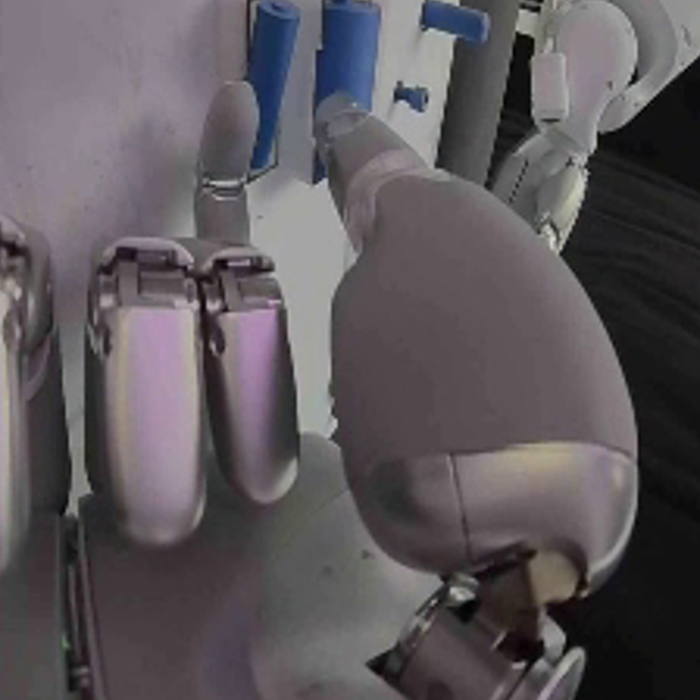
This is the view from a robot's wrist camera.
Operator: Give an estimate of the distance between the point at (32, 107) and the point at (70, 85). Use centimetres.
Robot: 1.2 cm.
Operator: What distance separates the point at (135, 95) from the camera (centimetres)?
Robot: 10.4 cm.
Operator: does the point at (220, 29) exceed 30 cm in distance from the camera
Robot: No.
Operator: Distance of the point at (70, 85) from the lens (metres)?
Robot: 0.085 m.
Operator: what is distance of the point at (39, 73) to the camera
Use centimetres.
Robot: 7.6 cm.
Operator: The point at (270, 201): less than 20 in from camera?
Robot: Yes.
